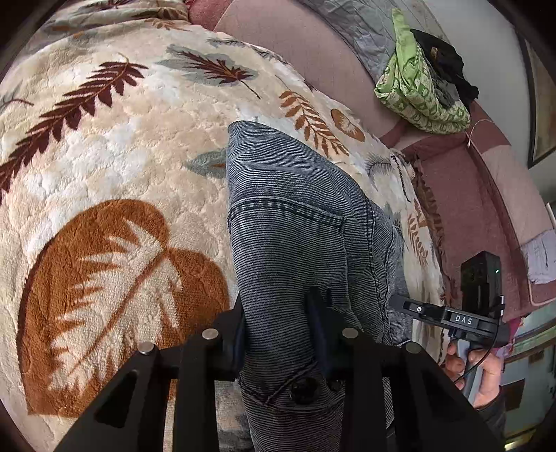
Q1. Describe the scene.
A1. A dark blue-grey garment or cloth lies on cream fabric printed with brown and rust leaves. Purplish-pink fabric and a bunched green cloth are at the upper right. A dark mechanical part reaches in from the right edge, and more dark parts show along the bottom.

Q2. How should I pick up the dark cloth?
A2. Pinch a raised fold gently and lift slowly so the fabric underneath isn't dragged along.

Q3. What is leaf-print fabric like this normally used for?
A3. It is normally used as a soft covering, such as on a bed.

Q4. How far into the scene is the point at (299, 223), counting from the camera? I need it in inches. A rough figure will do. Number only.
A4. 5

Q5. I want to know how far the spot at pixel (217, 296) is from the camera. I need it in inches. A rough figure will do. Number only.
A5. 5

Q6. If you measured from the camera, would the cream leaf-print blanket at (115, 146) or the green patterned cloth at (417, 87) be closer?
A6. cream leaf-print blanket

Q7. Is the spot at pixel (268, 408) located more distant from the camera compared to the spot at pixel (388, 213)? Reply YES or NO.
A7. NO

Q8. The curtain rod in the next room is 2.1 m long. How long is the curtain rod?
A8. 2.1 m

